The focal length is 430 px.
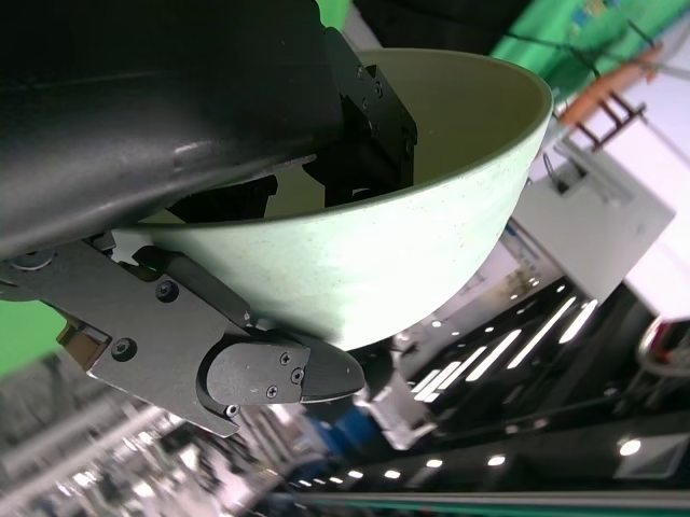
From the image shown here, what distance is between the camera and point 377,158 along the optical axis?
4.38 inches

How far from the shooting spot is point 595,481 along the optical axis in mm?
3719

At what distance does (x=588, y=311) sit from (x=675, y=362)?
1516mm

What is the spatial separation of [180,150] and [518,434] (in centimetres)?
611.2

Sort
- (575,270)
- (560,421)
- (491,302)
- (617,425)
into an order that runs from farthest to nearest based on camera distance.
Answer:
(491,302) → (560,421) → (617,425) → (575,270)

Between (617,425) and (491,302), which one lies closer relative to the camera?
(617,425)

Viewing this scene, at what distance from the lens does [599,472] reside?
3.775 metres

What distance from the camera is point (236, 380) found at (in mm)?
98

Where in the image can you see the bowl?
(422,248)

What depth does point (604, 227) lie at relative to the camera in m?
1.171

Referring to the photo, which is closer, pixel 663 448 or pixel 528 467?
pixel 663 448

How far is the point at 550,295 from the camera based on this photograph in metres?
6.335

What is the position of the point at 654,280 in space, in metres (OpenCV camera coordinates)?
(1.372, 0.096, 1.881)

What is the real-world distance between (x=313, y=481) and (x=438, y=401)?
2.344 m

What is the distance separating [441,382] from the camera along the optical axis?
6.675 metres

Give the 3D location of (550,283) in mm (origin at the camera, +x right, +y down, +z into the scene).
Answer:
(3029, 374, 6402)

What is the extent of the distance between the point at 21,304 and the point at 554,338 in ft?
21.470

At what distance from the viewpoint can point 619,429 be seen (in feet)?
13.291
